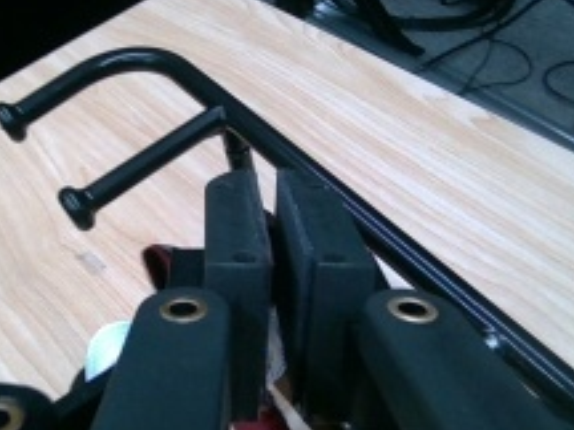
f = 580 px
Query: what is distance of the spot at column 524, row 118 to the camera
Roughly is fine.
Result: The estimated depth of the spot at column 524, row 118 from the camera is 130 centimeters.
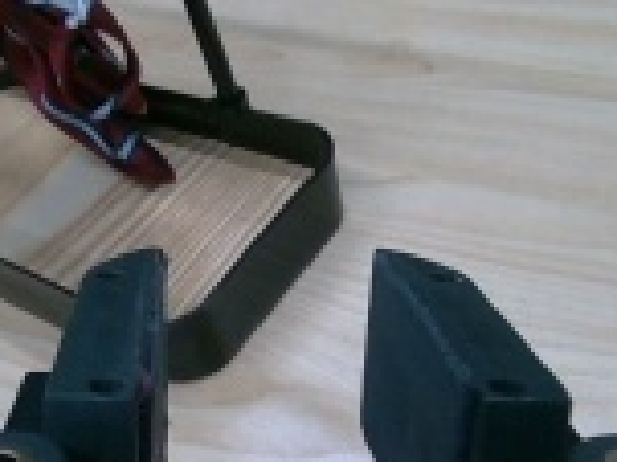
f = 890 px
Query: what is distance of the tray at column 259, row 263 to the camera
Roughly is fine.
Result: The estimated depth of the tray at column 259, row 263 from the camera is 28 centimeters.
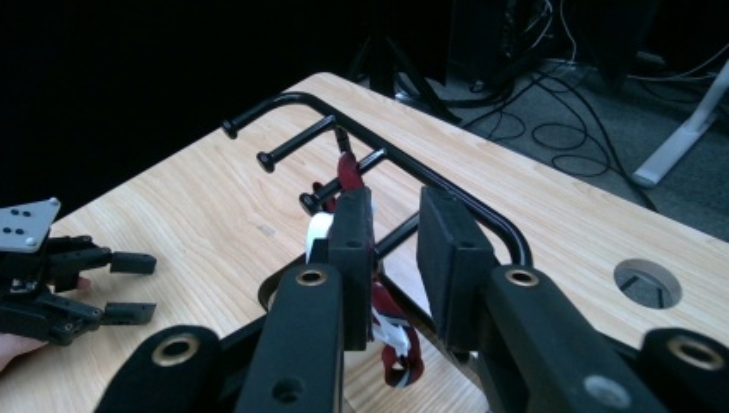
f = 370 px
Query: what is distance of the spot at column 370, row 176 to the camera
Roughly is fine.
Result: The estimated depth of the spot at column 370, row 176 from the camera is 45 centimeters.
